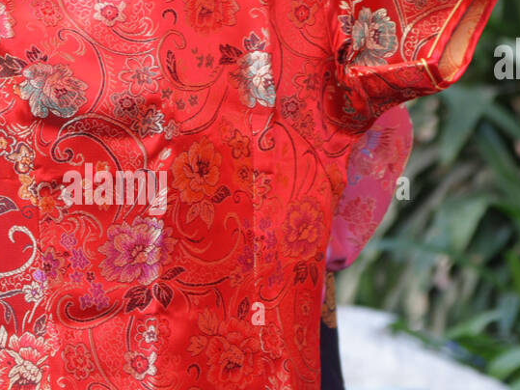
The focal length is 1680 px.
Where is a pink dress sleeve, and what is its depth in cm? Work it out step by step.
Pixel: (369, 185)
Edge pixels: (334, 271), (402, 104)
Apparent size = sqrt((402 - 334)^2 + (271 - 104)^2) = 180 px
Actual size ≈ 13.2 cm
Depth = focal length * actual size / apparent size = 1680 * 13.2 / 180 = 123.2 cm
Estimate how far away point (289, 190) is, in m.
1.097
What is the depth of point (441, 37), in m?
1.101
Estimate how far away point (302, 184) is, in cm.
110.4
